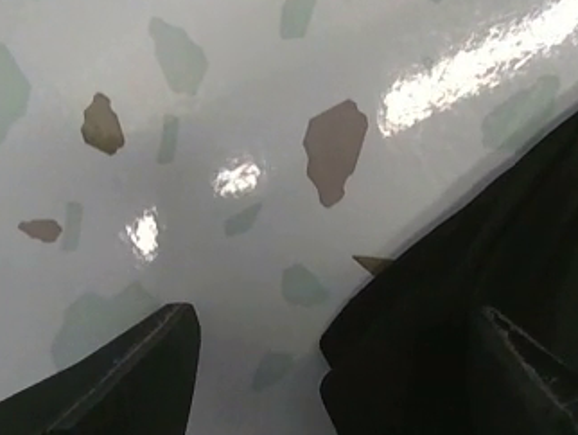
- closest to lens, point (575,380) or point (259,243): point (575,380)
- spatial distance point (40,195) to point (218,396) (mm): 58
- estimated depth of point (40,195) (mm): 154
- sensor-to-point (519,24) distance (mm): 146
